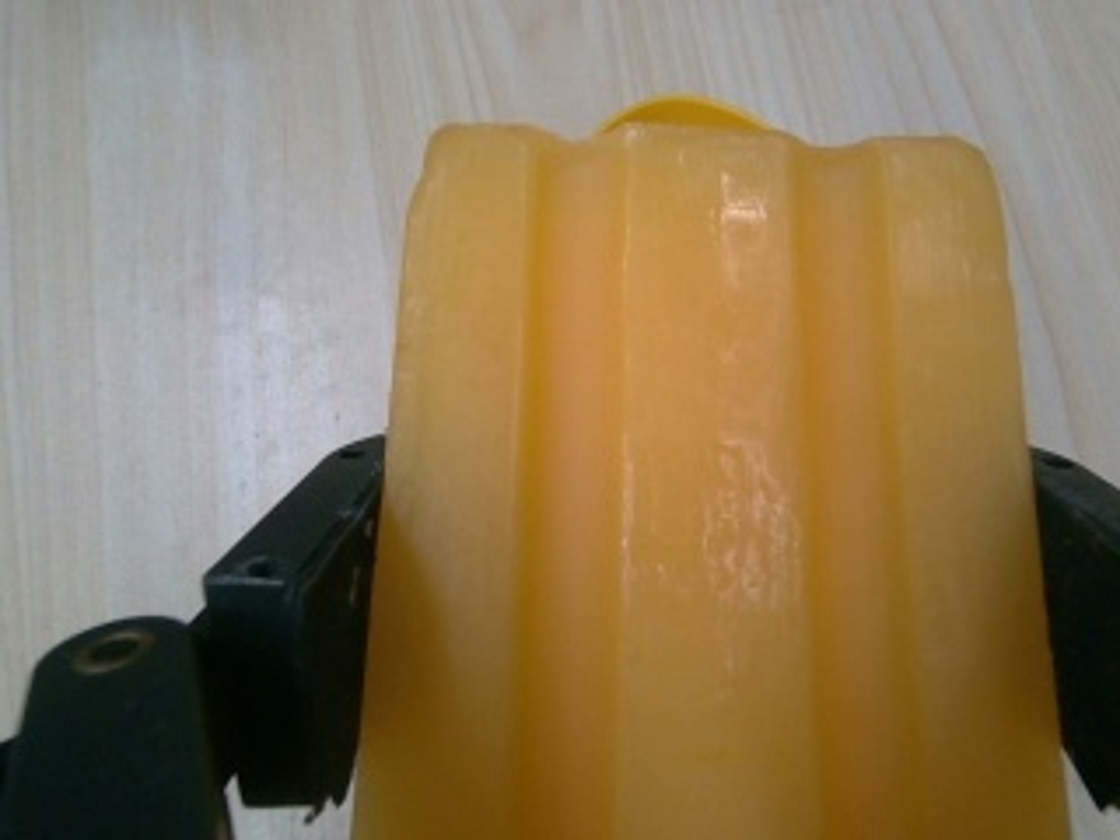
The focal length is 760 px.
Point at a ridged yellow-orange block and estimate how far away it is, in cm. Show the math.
Pixel: (698, 456)
Edges: (386, 470), (1030, 470)
Apparent span = 1030 - 386 = 644 px
Real span: about 6.6 cm
Distance from the camera = focal length * real span / apparent span = 760 * 6.6 / 644 = 7.8 cm
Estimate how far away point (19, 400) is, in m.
0.208
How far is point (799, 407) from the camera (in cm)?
7.8
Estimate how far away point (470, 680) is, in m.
0.073
